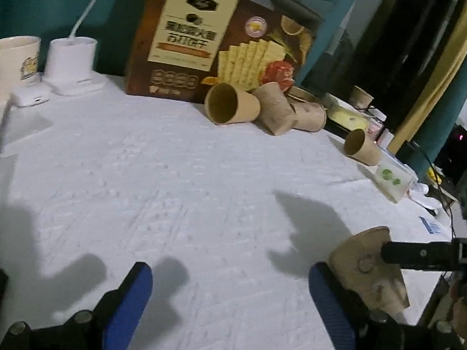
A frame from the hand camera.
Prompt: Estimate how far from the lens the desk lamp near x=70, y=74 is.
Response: roughly 0.307 m

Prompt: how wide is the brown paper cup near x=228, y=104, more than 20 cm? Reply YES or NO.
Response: NO

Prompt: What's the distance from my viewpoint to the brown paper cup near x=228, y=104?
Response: roughly 0.409 m

